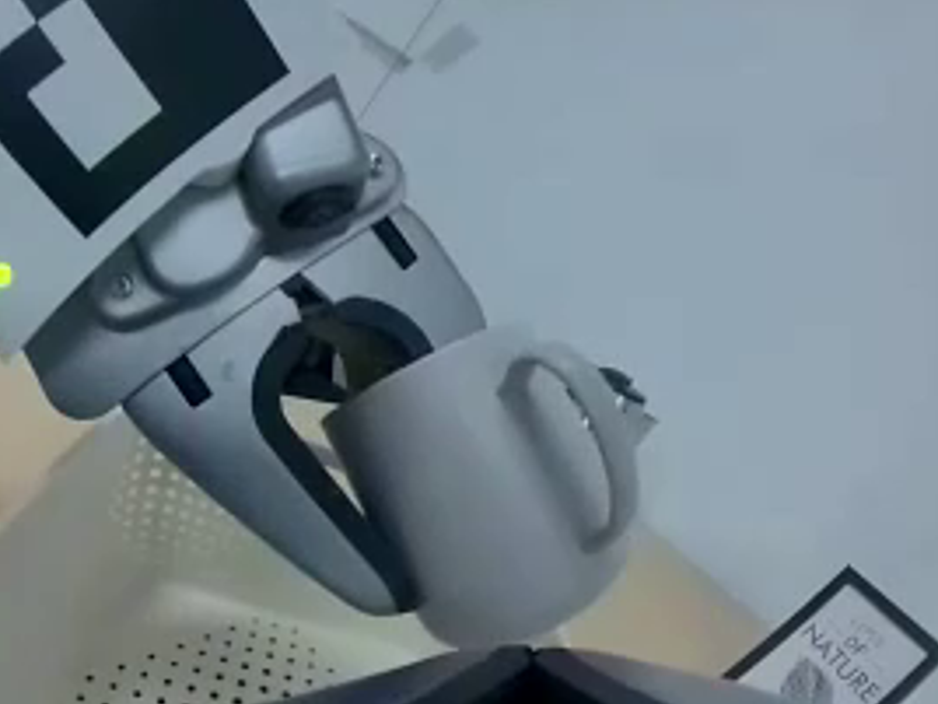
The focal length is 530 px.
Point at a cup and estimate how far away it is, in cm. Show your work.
Pixel: (463, 481)
Edges: (447, 348), (584, 612)
Size in pixels = √((584 - 447)² + (612 - 348)²) = 297 px
Actual size ≈ 8.8 cm
Depth = focal length × actual size / size in pixels = 530 × 8.8 / 297 = 15.7 cm
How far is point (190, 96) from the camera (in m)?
0.078
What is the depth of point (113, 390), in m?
0.107
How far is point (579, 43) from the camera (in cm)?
127.9
